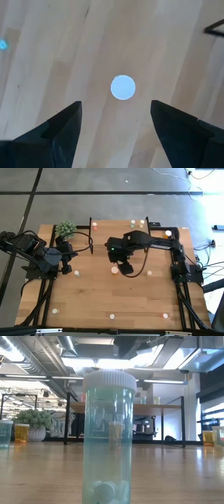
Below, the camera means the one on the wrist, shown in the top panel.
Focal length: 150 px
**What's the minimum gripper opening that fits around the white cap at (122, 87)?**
0.046 metres

